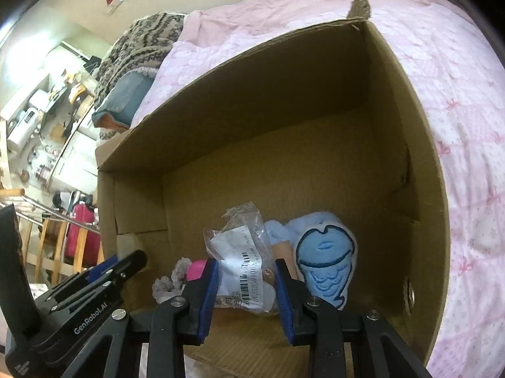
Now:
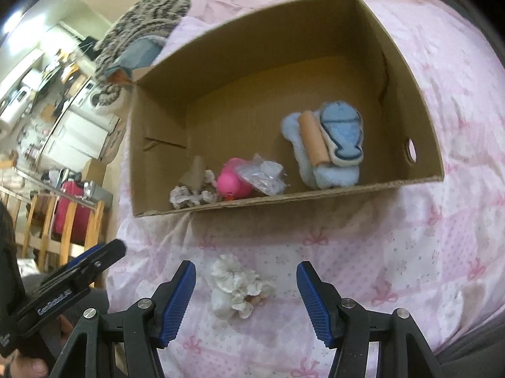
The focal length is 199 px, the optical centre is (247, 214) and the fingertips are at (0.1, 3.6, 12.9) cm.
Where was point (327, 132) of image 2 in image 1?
[303, 275]
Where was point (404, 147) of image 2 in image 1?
[406, 284]
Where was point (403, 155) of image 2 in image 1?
[403, 291]
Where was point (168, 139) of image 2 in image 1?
[142, 227]
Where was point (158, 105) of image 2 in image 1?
[129, 187]
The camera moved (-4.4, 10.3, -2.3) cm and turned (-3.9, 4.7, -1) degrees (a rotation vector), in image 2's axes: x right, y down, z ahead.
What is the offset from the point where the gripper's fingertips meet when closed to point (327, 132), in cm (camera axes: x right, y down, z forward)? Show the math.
Same point in image 1: (303, 275)
Lens distortion: too large to triangulate
Depth ≈ 15.1 cm
Right of the camera ≈ 6.9 cm
Down from the camera ≈ -7.2 cm
From the fingertips = (right, down, depth) - fingertips = (6.9, -7.2, 15.1) - (0.1, 3.6, 12.9) = (6.8, -10.8, 2.2) cm
Is that point where the fingertips would close? no
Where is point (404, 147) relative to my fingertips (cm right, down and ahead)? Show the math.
Same point in image 1: (406, 284)
Lens distortion: too large to triangulate
Depth ≈ 13.1 cm
Right of the camera ≈ 14.4 cm
Down from the camera ≈ -6.1 cm
From the fingertips = (right, down, depth) - fingertips = (14.4, -6.1, 13.1) - (0.1, 3.6, 12.9) = (14.3, -9.7, 0.2) cm
Is that point where the fingertips would close? no
